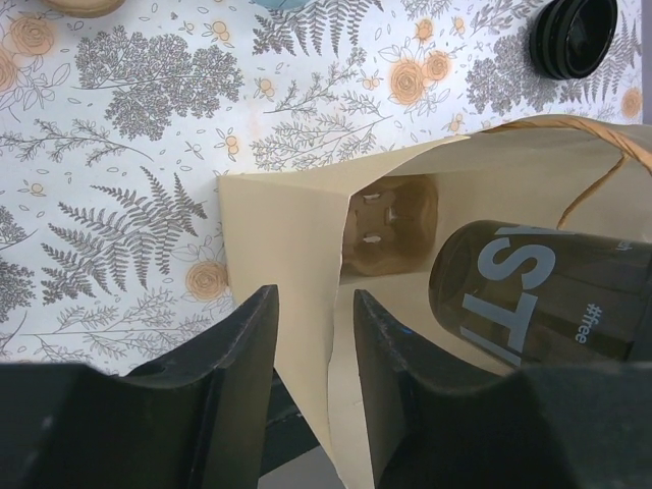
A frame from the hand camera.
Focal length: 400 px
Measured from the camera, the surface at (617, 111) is 54 centimeters away.
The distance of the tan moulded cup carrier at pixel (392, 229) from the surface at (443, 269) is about 16 centimeters.
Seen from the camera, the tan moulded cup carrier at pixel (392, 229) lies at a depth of 37 centimeters.
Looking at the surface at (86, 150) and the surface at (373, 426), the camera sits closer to the surface at (373, 426).
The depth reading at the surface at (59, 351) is 35 centimeters.
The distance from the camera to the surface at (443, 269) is 22 centimeters.
